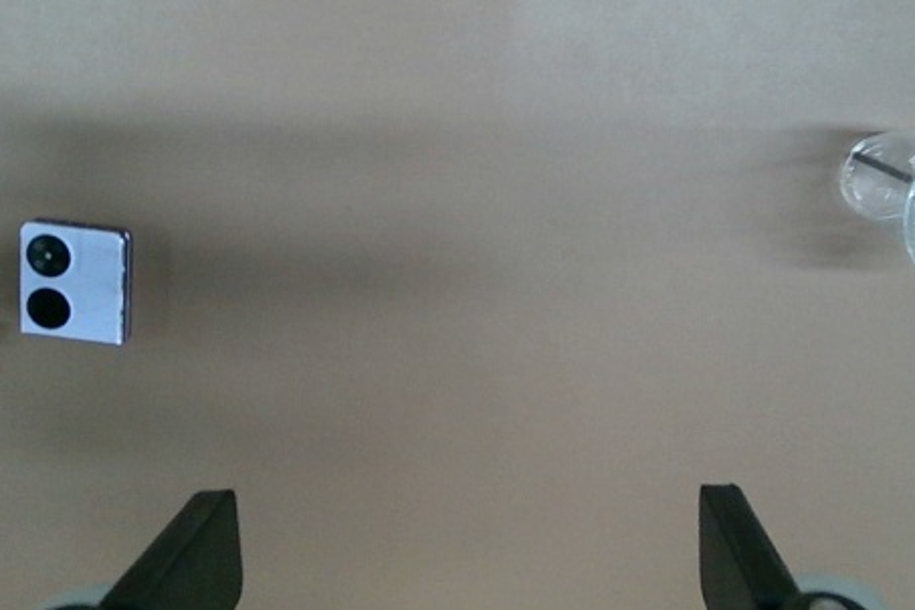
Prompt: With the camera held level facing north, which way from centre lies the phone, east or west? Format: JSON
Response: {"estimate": "west"}

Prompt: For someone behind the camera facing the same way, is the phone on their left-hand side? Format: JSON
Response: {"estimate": "yes"}

